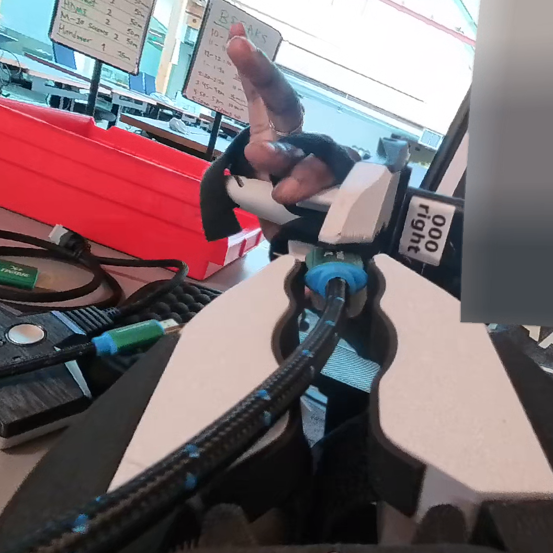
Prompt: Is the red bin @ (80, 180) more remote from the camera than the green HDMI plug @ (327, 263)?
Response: Yes

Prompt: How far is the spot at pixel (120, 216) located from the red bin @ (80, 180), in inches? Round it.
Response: Approximately 2 in

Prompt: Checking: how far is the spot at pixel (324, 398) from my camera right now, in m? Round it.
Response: Approximately 0.33 m

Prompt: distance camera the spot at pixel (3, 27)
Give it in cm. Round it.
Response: Approximately 478 cm

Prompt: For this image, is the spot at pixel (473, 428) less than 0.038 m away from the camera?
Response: No

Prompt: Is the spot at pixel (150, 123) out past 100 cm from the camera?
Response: Yes

